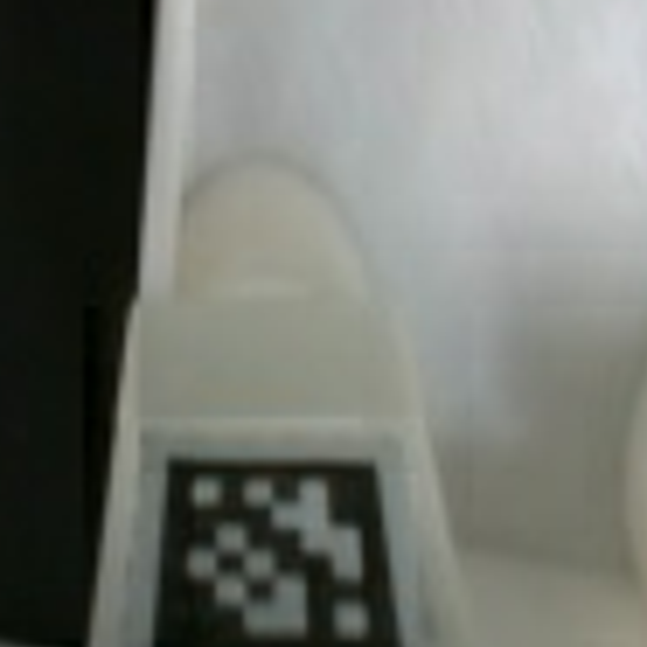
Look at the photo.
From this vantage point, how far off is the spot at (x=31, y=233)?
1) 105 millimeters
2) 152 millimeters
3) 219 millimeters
2
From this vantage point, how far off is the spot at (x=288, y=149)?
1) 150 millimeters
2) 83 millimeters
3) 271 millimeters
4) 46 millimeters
1
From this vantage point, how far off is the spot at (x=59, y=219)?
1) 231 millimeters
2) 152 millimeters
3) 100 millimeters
2
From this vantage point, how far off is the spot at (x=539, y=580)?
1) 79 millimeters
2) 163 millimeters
2
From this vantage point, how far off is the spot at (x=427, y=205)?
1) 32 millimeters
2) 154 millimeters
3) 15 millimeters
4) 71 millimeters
2
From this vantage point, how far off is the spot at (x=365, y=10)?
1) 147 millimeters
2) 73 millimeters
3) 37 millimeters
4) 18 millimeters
1
